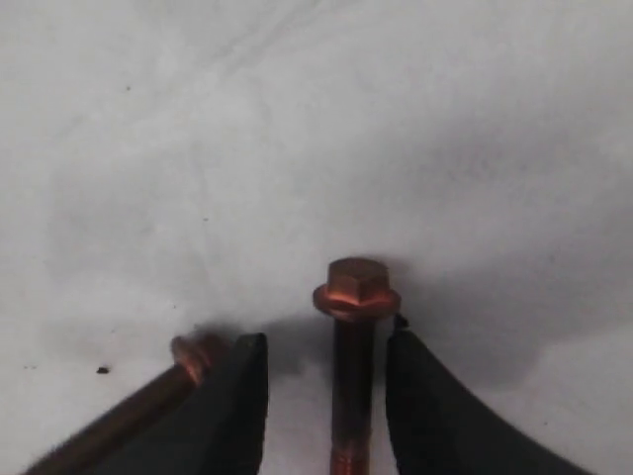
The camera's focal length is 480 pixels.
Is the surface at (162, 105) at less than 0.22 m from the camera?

yes

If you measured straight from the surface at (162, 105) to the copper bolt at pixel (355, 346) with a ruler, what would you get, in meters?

0.076

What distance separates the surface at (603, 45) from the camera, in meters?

0.115

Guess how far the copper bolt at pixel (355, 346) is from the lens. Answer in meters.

0.111

